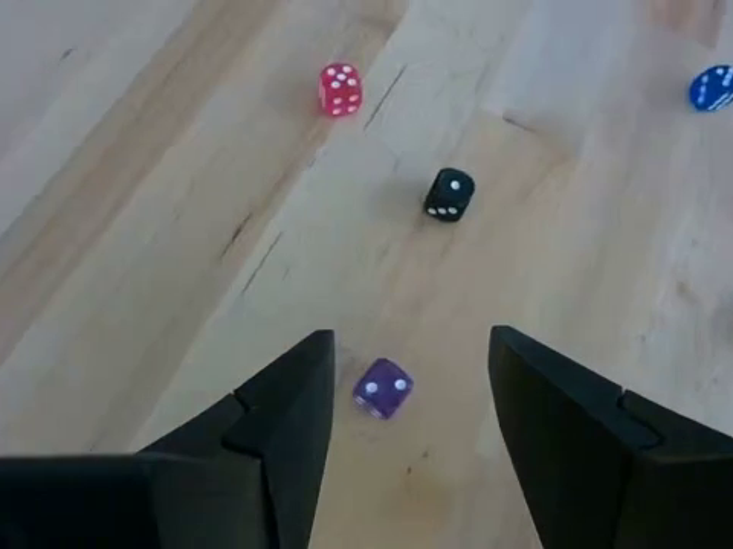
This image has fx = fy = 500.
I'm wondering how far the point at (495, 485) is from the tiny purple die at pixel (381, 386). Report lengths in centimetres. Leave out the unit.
4.7

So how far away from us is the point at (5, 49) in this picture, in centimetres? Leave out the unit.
17.9

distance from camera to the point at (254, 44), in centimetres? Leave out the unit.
19.4

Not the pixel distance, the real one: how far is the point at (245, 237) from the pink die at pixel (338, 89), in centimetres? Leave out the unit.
6.2

